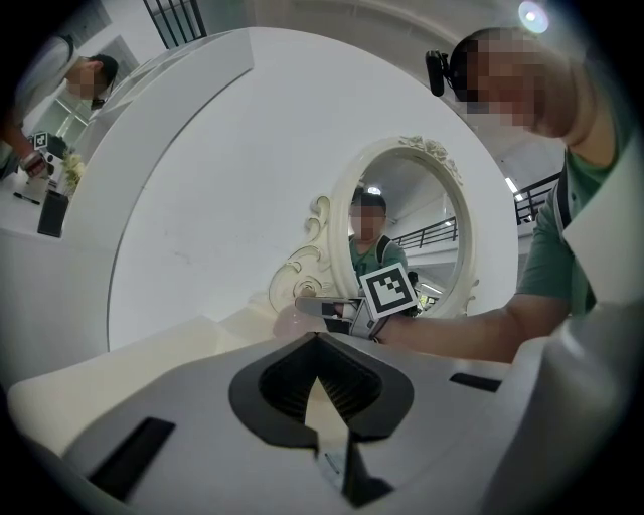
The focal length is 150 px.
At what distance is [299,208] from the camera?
375 mm

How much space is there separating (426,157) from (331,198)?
410 millimetres

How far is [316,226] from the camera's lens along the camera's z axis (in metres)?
0.358

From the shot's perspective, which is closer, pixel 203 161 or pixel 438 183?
pixel 203 161

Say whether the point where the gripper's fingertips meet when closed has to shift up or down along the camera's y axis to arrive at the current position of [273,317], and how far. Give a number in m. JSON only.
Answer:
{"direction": "down", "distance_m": 0.073}

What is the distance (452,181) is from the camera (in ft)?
1.361

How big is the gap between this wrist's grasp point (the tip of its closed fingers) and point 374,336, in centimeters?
12.8

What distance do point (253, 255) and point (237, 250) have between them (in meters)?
0.044

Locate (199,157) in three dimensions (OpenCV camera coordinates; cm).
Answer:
(-41.6, -35.0, 38.5)

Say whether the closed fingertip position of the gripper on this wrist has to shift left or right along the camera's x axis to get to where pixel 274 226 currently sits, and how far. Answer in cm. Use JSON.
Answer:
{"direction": "left", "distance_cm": 12.3}

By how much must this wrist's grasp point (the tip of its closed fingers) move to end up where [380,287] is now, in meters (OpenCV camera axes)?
(0.079, -0.012, 0.099)

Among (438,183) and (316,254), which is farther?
(438,183)

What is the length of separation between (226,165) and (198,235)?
23.3 centimetres

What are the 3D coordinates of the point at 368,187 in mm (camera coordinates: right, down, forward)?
(145, -213, 421)

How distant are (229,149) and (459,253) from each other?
86.2cm

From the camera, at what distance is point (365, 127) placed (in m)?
0.434

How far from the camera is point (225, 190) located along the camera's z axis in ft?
1.223

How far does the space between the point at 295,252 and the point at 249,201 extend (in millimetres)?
193

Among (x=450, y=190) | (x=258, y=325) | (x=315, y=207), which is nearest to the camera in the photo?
(x=258, y=325)

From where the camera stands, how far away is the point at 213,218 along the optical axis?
361 millimetres

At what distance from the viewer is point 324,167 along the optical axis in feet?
1.298

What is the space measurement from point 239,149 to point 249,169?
0.342 ft

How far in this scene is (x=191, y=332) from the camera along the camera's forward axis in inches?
11.68

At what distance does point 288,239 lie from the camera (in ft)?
1.193

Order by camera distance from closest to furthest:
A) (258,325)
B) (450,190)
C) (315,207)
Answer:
(258,325)
(315,207)
(450,190)

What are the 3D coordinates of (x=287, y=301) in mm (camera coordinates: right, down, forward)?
(-71, 93, 317)

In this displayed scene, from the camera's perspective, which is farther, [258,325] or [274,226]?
[274,226]
